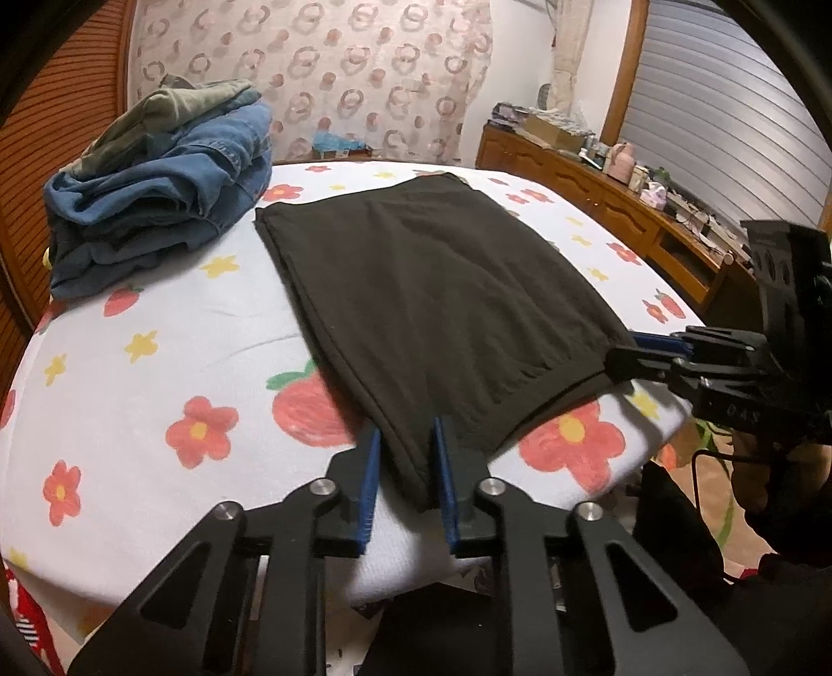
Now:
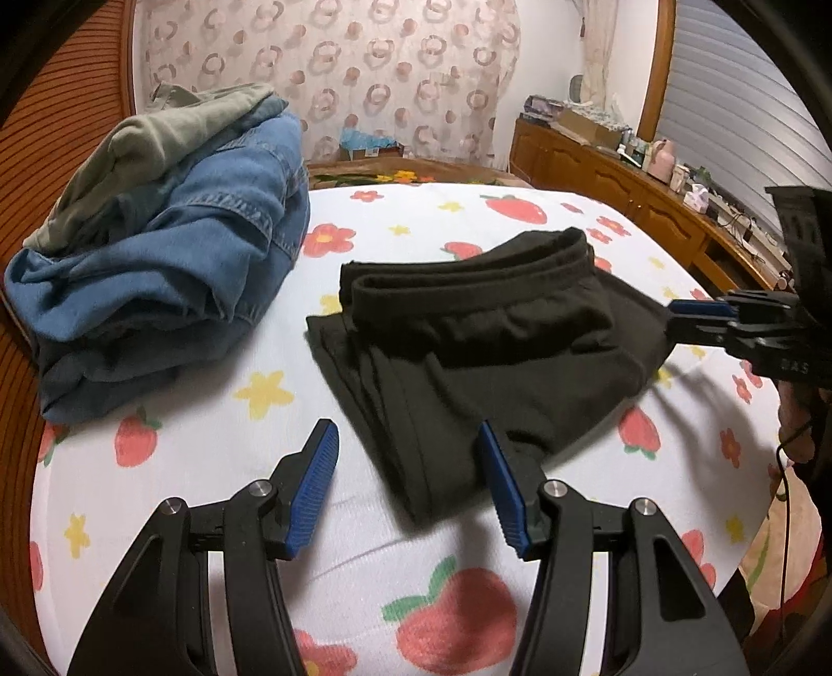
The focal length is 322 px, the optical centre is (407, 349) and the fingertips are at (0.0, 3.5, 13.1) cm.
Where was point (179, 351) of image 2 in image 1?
[167, 237]
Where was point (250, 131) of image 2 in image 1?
[232, 111]
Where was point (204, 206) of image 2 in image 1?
[200, 146]
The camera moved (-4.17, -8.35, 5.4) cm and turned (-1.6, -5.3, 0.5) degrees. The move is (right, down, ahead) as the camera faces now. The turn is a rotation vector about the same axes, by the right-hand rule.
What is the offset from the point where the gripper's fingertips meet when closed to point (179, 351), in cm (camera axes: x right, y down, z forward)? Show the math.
Match in image 1: (167, 237)
Lens distortion: too large to triangulate
Estimated depth ≈ 12.9 cm
Right of the camera ≈ -11.2 cm
Down from the camera ≈ 0.1 cm
Offset = (right, down, depth) − fingertips = (-11.2, 0.1, 12.9) − (0.0, 3.5, 13.1) = (-11.2, -3.4, -0.2) cm
Is that point where the fingertips would close? no
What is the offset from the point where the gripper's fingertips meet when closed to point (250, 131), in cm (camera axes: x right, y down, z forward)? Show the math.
Match in image 1: (232, 111)
Lens distortion: too large to triangulate
Estimated depth ≈ 17.1 cm
Right of the camera ≈ -11.3 cm
Down from the camera ≈ -15.6 cm
Offset = (right, down, depth) − fingertips = (-11.3, -15.6, 17.1) − (0.0, 3.5, 13.1) = (-11.3, -19.1, 4.0) cm
Is that point where the fingertips would close? no
